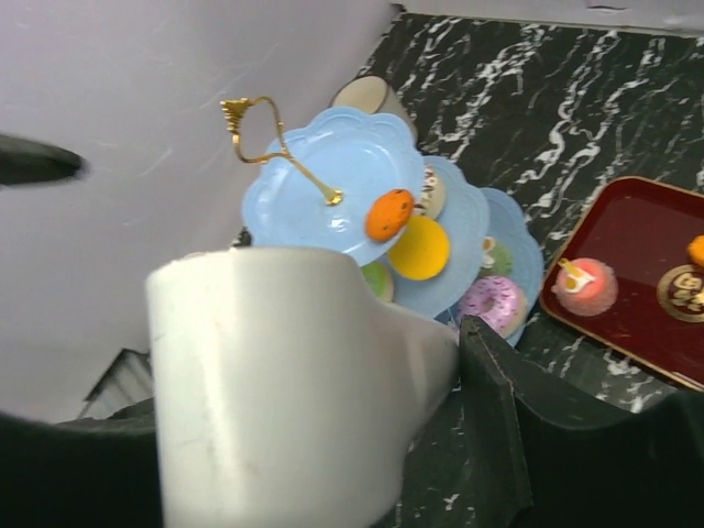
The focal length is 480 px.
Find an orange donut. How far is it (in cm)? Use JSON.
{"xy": [391, 209], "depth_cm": 34.3}
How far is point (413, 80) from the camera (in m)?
0.728
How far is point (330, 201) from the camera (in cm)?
37.9
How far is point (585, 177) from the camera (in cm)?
52.5
